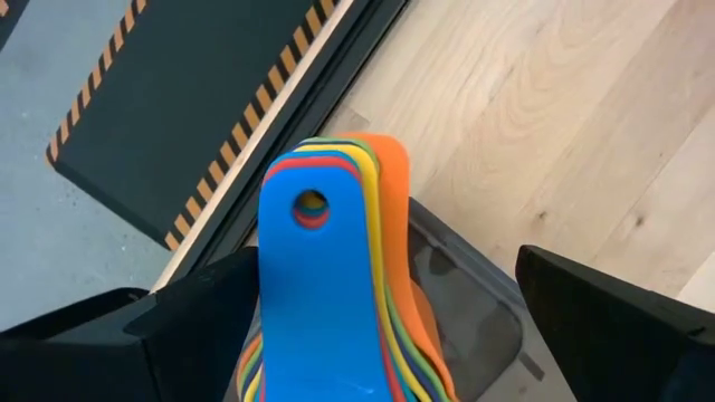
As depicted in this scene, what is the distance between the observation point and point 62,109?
1.065m

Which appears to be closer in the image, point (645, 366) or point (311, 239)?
point (645, 366)

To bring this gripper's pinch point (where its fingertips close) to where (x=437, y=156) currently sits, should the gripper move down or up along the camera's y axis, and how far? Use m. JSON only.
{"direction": "up", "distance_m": 0.044}

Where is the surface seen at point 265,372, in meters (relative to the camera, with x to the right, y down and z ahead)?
(-0.027, 0.047, 0.100)

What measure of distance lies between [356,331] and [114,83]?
1241 millimetres

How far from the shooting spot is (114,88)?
104.0 centimetres

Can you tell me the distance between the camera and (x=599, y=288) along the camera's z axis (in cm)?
7.5

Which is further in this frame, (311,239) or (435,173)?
(435,173)

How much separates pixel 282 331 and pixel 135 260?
1.202 m

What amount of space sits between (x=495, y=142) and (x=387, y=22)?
8.0 centimetres

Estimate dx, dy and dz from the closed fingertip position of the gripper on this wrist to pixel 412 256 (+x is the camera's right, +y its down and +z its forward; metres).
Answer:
(0.017, 0.008, 0.081)

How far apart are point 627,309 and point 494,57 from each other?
5.85 inches

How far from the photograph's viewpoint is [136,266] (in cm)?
109.4

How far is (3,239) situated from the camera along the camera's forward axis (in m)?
1.110

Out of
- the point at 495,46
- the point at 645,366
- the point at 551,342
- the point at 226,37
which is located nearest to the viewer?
the point at 645,366

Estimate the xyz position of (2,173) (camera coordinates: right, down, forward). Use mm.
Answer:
(-1089, -95, 1092)

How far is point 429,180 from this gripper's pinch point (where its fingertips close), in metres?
0.088

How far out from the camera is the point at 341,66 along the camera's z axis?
17.1 centimetres

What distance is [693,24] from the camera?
0.176m

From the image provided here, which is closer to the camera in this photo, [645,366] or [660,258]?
[645,366]

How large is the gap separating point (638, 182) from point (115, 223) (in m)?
1.265

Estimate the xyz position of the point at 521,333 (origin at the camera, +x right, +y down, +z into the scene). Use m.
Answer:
(0.085, 0.068, 0.190)

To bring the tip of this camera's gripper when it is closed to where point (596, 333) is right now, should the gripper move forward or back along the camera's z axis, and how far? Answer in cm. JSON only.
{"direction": "back", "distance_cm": 3.3}

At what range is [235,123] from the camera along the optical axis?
1.024m

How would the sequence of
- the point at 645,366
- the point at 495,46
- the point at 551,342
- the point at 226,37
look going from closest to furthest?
the point at 645,366 → the point at 551,342 → the point at 495,46 → the point at 226,37

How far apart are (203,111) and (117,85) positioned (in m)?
0.269

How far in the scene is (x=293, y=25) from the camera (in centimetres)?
99.2
